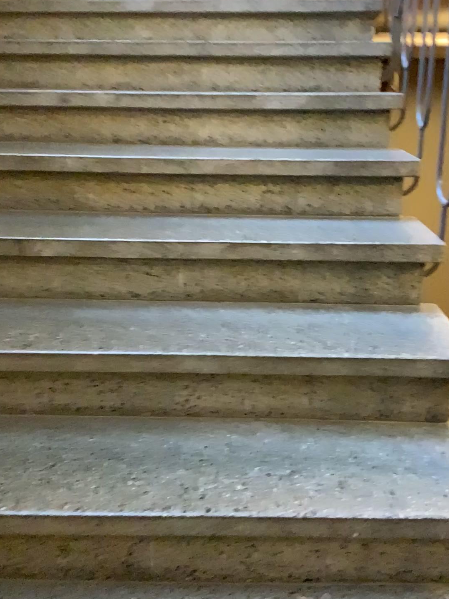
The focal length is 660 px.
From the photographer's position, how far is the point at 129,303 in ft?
5.42

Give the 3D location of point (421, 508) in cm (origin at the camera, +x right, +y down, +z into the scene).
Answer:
(34, 36, 115)

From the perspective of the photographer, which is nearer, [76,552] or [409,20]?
[76,552]

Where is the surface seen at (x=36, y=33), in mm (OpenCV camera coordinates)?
(-724, -1022, 2516)

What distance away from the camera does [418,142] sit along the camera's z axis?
178 cm

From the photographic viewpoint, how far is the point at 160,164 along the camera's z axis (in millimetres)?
2005

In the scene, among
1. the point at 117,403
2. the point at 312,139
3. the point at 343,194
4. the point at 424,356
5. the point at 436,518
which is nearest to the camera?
the point at 436,518

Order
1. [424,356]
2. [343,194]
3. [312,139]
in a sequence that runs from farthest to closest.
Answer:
[312,139], [343,194], [424,356]

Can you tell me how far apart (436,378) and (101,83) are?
1589mm

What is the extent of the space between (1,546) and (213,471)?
1.31 feet

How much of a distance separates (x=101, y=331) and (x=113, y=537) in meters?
0.45

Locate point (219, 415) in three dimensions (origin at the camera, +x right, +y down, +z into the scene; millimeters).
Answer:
(-10, 251, 1447)

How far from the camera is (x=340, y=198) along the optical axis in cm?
185

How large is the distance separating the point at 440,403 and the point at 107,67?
1.69 metres

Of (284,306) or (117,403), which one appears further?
(284,306)

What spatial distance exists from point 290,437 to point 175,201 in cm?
79

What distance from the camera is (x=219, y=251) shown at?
64.0 inches

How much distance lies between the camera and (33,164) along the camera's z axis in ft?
6.64

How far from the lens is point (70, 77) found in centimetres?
234

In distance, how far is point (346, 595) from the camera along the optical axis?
3.87 feet

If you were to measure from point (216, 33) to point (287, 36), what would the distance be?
0.90 feet

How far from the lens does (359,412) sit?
1427 mm

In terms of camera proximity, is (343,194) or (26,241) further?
(343,194)
